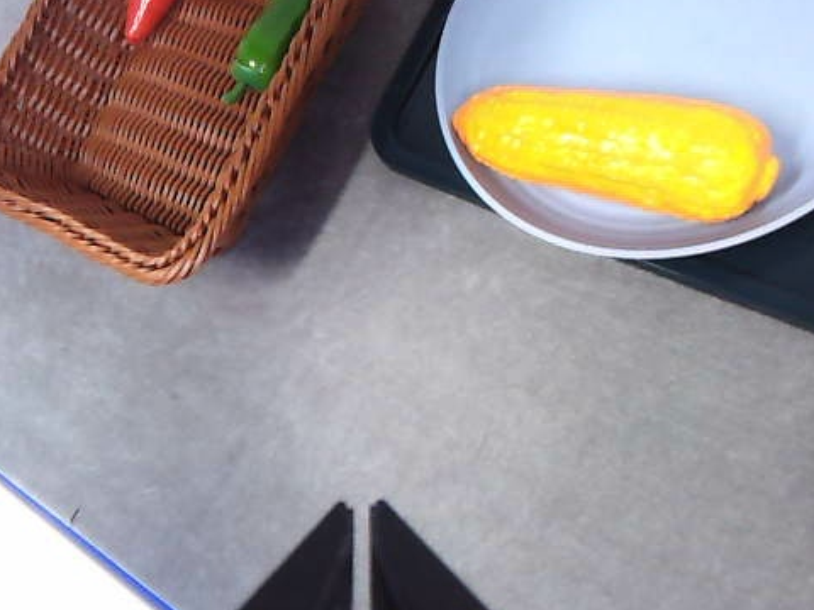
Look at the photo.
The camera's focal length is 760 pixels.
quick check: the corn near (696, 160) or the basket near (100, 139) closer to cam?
The corn
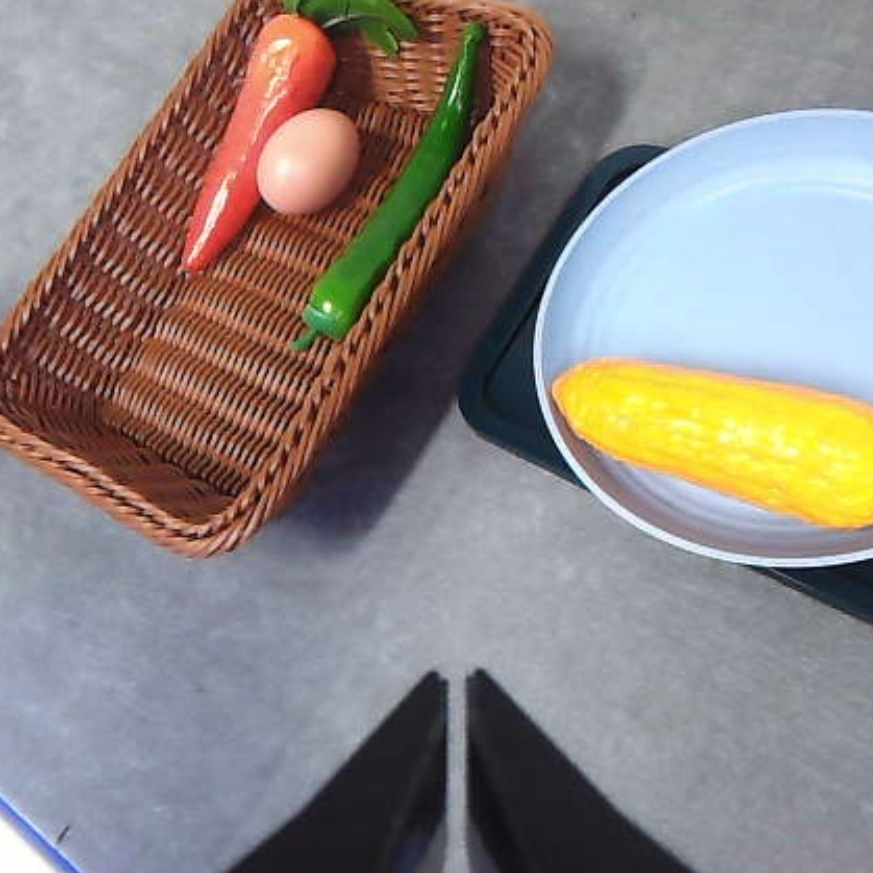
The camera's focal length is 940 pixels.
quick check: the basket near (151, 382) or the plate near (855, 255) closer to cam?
The plate
